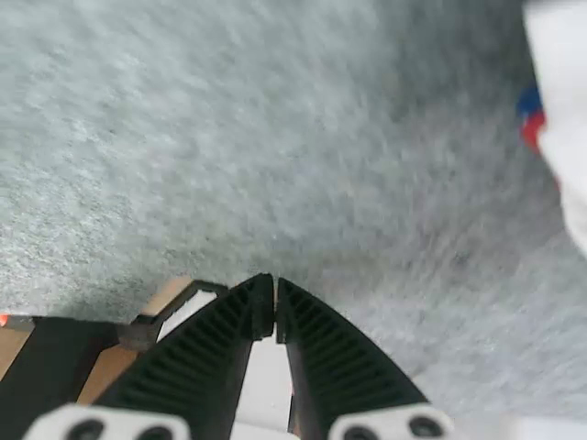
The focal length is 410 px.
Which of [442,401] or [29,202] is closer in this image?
[29,202]

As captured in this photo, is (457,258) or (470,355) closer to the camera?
(457,258)

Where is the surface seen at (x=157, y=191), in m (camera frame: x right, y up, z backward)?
(-0.064, 0.013, -0.183)

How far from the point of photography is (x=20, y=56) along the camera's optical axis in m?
0.145

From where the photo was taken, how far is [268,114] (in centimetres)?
15.1

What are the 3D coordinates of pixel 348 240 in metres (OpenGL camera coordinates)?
(0.021, -0.009, -0.192)

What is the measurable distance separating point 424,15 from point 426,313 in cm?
15.4

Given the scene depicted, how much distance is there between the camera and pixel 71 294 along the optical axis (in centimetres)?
24.3

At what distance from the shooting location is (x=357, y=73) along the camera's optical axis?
13.7cm

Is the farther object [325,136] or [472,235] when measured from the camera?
[472,235]

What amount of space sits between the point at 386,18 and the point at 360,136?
41mm

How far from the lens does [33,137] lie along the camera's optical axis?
0.170 meters

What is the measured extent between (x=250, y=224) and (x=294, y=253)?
2.7cm

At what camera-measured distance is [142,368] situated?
0.089 m

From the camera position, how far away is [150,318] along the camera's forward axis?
0.836ft

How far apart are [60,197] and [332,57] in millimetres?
141

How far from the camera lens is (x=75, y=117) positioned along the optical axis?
16.1cm
